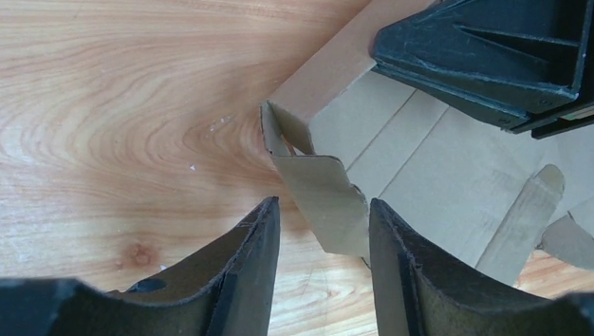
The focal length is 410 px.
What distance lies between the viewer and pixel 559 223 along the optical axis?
0.31 metres

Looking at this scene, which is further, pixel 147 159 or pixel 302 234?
pixel 302 234

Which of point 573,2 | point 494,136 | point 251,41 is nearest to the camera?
point 573,2

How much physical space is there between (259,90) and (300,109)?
53 mm

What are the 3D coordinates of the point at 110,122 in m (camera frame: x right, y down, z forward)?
(-0.079, -0.019, 0.179)

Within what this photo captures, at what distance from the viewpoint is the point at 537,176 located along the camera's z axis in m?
0.28

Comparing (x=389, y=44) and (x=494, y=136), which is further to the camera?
(x=494, y=136)

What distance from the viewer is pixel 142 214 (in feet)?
0.61

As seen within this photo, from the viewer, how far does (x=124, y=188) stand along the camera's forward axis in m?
0.18

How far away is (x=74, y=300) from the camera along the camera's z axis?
0.114ft

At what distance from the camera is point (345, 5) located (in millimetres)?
229

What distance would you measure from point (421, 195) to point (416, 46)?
0.10 metres

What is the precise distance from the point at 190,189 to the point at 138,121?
0.04m

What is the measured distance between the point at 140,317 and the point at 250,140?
0.538 ft

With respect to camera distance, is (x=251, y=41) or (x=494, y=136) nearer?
(x=251, y=41)

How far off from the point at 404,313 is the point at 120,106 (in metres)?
0.15

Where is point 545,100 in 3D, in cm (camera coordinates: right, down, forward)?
(9.8, -2.7, 15.3)

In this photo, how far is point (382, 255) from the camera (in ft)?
0.36

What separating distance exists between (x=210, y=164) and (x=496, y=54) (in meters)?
0.14

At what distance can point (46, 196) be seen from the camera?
17.0 cm

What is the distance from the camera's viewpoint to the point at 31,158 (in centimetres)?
16.8

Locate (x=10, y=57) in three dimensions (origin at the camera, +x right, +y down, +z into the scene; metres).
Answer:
(-0.110, -0.043, 0.164)

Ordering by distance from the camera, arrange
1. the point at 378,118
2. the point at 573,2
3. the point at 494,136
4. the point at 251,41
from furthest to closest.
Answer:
the point at 494,136, the point at 378,118, the point at 251,41, the point at 573,2
